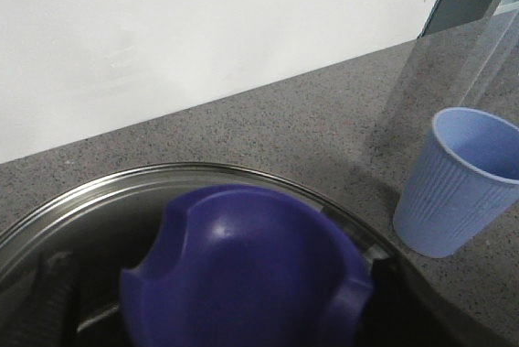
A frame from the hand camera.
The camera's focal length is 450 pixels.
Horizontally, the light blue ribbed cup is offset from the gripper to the right.
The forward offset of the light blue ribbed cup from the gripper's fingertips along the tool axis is 190 millimetres.
